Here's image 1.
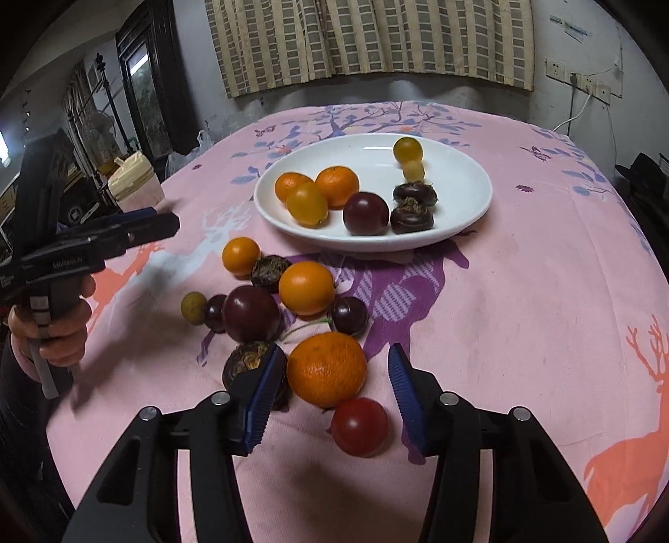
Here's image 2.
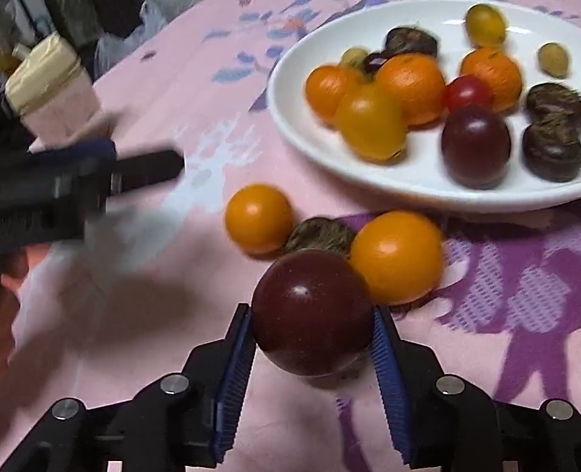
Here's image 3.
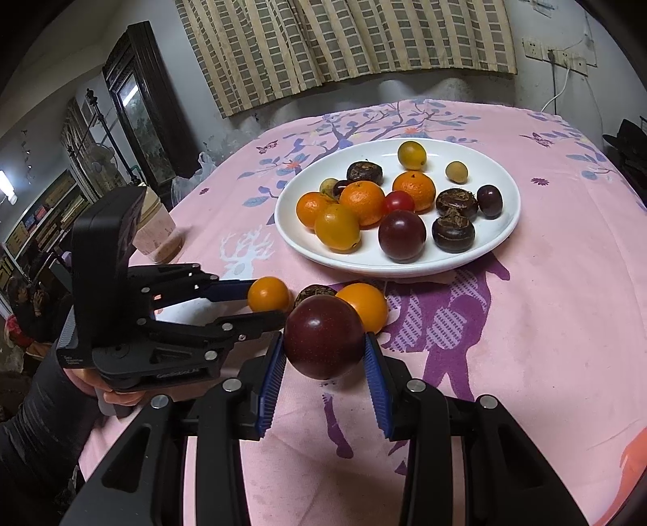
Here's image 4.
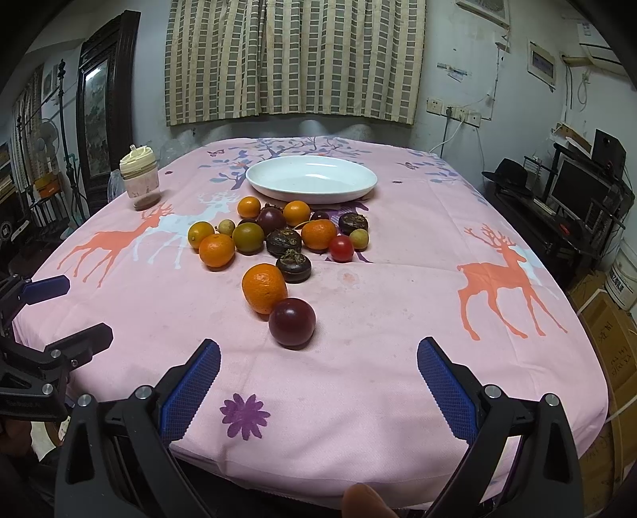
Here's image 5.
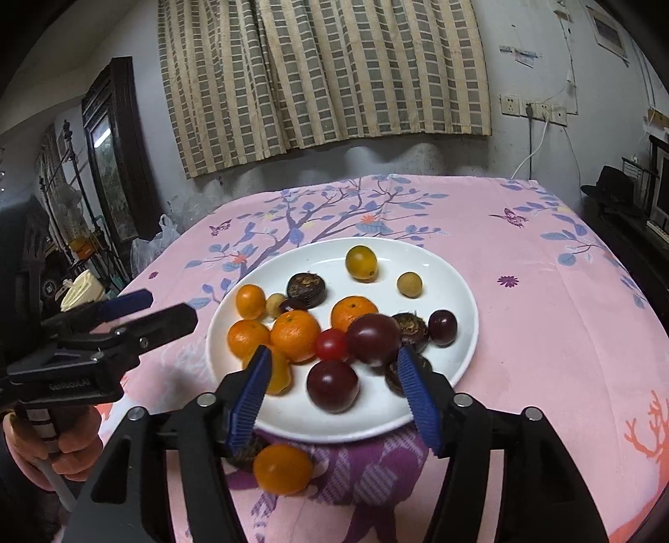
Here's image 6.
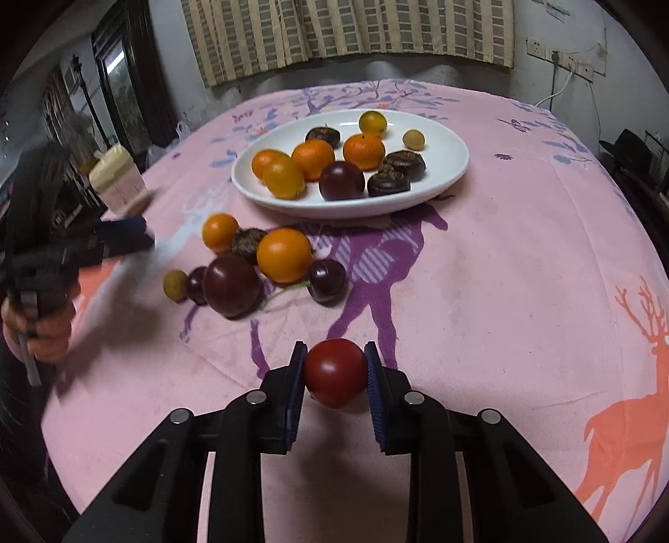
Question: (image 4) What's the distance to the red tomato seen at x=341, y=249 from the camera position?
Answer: 276 millimetres

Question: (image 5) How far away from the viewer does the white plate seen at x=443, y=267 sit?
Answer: 255 millimetres

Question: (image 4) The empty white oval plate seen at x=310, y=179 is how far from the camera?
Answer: 497 millimetres

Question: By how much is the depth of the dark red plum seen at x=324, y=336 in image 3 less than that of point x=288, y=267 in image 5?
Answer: 222 millimetres

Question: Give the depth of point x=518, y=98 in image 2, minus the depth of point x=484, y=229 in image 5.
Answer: -166 millimetres

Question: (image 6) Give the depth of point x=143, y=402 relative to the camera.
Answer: 136 millimetres

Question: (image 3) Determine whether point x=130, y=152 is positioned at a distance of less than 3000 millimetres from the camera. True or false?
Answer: true

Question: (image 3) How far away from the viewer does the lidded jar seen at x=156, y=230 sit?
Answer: 305 millimetres

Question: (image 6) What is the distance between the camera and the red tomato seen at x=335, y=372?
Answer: 100 millimetres

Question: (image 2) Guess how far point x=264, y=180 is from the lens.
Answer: 226 millimetres

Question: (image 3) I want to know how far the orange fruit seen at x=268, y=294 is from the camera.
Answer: 188 millimetres

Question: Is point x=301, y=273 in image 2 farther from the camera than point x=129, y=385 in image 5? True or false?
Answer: false

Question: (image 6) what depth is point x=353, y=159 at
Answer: 239 millimetres

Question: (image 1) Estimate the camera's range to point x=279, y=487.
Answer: 106 millimetres

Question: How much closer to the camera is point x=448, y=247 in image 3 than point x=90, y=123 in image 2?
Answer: 146 millimetres

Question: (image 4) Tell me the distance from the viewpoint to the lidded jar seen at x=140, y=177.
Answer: 358 millimetres

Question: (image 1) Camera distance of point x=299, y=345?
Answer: 138 millimetres

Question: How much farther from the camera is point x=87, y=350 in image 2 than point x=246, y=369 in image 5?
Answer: 91 millimetres

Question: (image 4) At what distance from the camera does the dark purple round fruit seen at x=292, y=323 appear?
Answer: 180 millimetres

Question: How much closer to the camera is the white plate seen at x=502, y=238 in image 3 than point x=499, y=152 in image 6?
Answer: 112 millimetres

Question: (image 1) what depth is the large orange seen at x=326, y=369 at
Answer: 122 millimetres

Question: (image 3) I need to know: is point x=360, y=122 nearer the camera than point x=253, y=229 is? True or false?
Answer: false

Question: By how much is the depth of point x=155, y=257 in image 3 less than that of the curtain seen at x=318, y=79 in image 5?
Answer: 383 millimetres

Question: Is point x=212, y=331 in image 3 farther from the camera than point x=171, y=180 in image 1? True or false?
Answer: false

